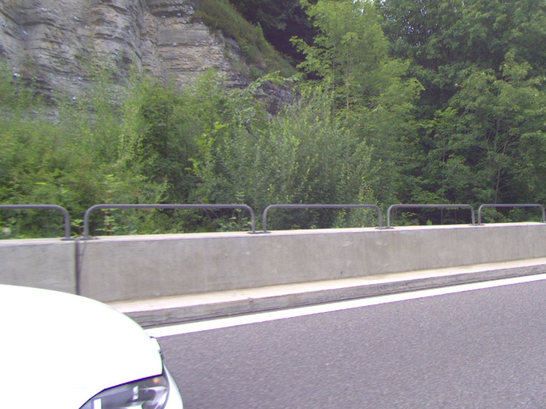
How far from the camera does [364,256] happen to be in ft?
23.3

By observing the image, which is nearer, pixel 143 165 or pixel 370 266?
pixel 370 266

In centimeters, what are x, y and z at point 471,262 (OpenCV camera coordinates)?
(370, 103, 801)

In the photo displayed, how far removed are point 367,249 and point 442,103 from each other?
2234 centimetres

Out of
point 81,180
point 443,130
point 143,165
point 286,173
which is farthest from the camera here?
point 443,130

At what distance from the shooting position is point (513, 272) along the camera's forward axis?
772 centimetres

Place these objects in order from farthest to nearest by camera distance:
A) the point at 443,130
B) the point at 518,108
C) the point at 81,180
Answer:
the point at 443,130, the point at 518,108, the point at 81,180

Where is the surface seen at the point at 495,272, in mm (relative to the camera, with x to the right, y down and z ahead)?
(3919, 1149, 7571)

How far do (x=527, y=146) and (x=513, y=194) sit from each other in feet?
26.2

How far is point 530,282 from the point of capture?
7.05 meters

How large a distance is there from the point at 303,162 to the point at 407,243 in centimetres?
435

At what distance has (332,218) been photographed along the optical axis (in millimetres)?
10525

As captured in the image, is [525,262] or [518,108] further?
[518,108]

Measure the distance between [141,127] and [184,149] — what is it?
1.42m

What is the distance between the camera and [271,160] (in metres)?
10.9

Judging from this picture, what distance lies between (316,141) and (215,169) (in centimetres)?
355

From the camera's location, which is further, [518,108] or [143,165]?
[518,108]

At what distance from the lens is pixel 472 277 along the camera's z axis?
7298 mm

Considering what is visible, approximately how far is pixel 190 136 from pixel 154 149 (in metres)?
1.21

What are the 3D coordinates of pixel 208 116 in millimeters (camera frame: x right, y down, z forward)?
(-1982, -2626, 13597)

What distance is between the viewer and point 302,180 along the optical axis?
36.0 ft

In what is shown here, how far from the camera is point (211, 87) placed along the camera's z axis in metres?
15.3

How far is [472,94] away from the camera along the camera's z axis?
2204 centimetres
